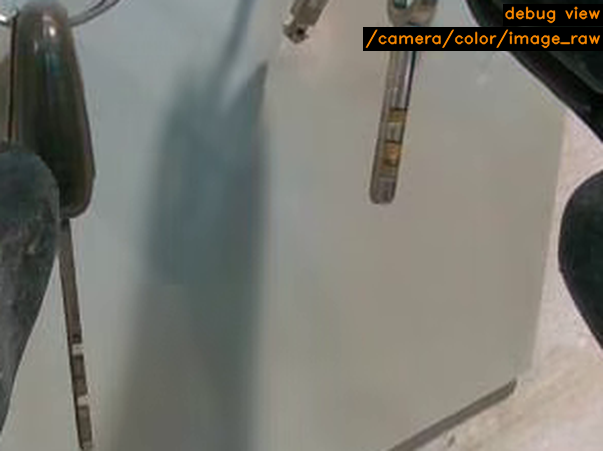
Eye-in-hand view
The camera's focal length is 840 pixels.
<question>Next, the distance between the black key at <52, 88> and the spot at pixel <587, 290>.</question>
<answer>83 millimeters</answer>
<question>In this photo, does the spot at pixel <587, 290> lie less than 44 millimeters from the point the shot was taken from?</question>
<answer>no</answer>
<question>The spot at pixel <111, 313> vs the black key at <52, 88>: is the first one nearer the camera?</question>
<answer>no</answer>
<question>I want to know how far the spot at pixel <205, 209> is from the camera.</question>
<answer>185 millimeters</answer>
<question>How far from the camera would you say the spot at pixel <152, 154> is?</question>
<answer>170 millimeters</answer>
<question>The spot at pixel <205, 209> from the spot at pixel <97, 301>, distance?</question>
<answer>31 millimeters</answer>
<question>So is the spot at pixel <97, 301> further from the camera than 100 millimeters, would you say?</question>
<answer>yes</answer>
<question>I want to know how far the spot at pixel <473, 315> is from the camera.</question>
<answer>276 millimeters</answer>
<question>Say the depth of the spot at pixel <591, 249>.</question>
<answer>100 millimeters</answer>
